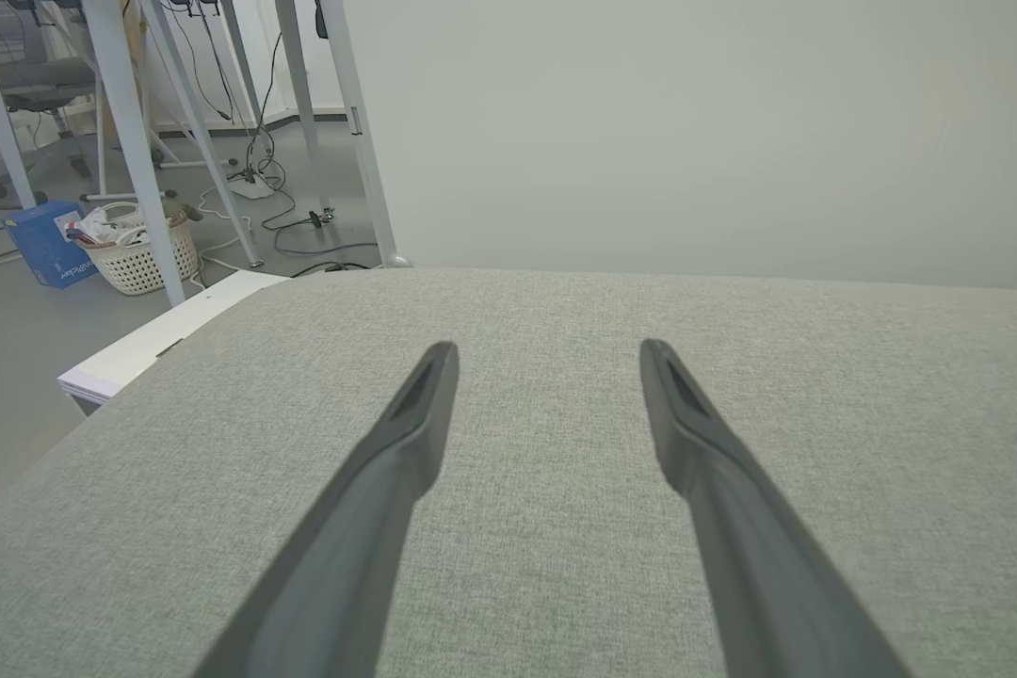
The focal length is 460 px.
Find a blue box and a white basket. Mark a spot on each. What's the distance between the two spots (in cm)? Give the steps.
Blue box: pixel (60, 265), depth ≈ 117.1 cm
White basket: pixel (127, 266), depth ≈ 109.6 cm
Gap across the image ≈ 26.4 cm
Depth gap = 117.1 − 109.6 = 7.5 cm
Straight-line distance = √(gap across the image² + depth gap²) = √(26.4² + 7.5²) = 27.4 cm
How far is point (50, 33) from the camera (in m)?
1.763
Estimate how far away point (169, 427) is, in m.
0.265
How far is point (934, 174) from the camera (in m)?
0.504
